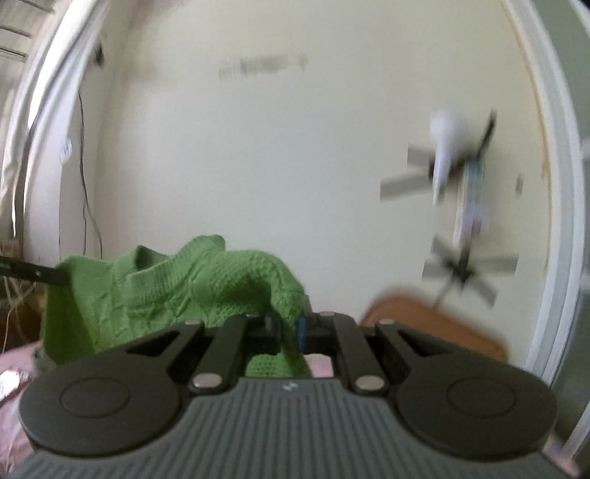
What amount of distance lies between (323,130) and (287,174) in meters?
0.124

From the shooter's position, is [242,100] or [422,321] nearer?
[422,321]

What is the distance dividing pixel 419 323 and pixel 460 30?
71.8 centimetres

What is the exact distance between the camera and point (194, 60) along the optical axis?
2.041ft

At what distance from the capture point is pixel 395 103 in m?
0.509

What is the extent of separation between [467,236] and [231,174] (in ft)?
1.778

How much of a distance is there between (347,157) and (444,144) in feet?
0.669

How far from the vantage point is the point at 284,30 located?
0.555m

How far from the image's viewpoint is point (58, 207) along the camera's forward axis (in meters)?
0.584

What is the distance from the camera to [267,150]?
1.938 ft

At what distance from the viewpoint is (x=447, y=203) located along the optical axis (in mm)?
494

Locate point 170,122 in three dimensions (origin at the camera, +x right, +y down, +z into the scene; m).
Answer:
(-0.334, -0.314, 0.654)

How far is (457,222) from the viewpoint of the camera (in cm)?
48.9

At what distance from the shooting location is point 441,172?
44.0cm

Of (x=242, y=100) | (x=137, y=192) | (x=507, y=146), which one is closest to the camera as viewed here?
(x=507, y=146)

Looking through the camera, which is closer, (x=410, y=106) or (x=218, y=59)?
(x=410, y=106)

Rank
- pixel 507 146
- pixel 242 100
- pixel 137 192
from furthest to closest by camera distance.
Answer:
pixel 137 192
pixel 242 100
pixel 507 146

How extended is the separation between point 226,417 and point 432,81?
0.665 meters

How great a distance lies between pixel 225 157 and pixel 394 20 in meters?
0.555

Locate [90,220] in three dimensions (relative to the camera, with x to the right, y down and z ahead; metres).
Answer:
(-0.644, -0.050, 0.698)

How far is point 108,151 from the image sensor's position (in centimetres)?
72.8

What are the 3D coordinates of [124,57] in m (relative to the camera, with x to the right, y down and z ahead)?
(-0.611, -0.652, 0.692)
